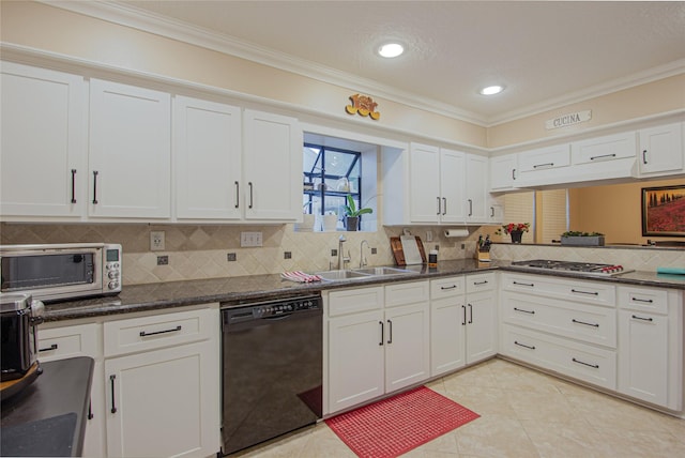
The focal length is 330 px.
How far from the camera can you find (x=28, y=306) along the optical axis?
938mm

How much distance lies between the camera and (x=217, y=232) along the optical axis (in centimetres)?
246

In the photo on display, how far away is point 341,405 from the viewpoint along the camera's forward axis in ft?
7.59

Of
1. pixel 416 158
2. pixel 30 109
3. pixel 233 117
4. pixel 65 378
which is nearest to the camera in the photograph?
pixel 65 378

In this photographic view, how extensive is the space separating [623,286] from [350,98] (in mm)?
2606

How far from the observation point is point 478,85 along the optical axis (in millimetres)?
3084

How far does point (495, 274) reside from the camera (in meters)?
3.29

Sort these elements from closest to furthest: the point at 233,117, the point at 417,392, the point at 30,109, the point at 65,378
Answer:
1. the point at 65,378
2. the point at 30,109
3. the point at 233,117
4. the point at 417,392

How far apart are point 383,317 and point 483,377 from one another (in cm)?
121

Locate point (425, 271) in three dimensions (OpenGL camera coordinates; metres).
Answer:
(0.73, -0.37, -2.91)

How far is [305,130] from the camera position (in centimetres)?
260

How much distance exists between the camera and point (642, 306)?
2391 millimetres

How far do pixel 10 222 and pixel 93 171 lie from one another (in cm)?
43

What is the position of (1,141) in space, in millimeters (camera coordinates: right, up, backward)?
(-1663, 425, -1624)

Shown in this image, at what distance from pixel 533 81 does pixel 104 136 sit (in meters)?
3.37

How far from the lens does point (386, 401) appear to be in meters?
2.55

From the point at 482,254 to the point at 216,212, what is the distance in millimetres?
2692

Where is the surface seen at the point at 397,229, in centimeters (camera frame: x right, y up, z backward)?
(58, -1, -351)

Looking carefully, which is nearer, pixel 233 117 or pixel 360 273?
pixel 233 117

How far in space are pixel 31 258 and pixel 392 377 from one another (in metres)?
2.33

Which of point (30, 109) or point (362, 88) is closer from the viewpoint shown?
point (30, 109)

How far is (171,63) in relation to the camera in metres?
2.20

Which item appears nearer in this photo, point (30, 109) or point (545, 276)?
point (30, 109)
